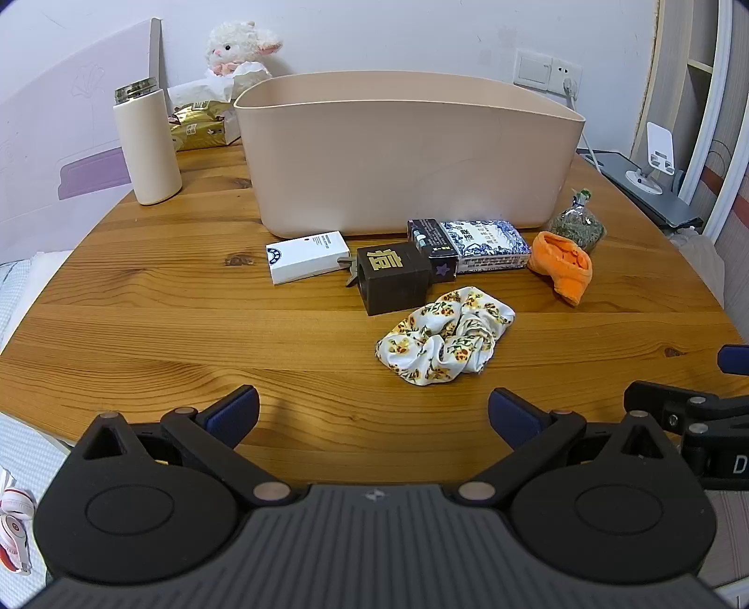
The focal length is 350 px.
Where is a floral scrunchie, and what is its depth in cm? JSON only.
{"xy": [451, 335], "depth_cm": 19.8}
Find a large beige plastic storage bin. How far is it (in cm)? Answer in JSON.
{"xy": [352, 153], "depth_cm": 22.3}
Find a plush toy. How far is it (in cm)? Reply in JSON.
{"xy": [235, 43], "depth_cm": 47.1}
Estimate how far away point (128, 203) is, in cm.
36.3
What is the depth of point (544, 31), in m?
0.521
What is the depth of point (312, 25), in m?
0.537
